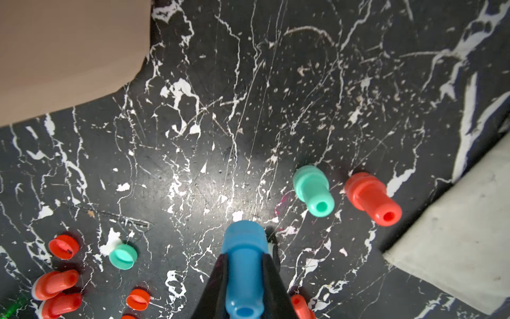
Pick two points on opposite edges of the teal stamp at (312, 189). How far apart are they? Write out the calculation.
Actual size ≈ 3.9 cm
Opposite edges: (303, 166), (323, 216)
Size in the image = √((323 - 303)² + (216 - 166)²) = 54 px
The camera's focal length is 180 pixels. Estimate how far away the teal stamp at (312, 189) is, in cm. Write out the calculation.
Depth = focal length · actual size / size in the image = 180 · 3.9 / 54 = 13.0 cm
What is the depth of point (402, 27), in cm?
11.5
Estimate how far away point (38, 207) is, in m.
0.183
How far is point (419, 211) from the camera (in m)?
0.159
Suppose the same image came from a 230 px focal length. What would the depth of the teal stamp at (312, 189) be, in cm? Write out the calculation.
Depth = focal length · actual size / size in the image = 230 · 3.9 / 54 = 16.6 cm
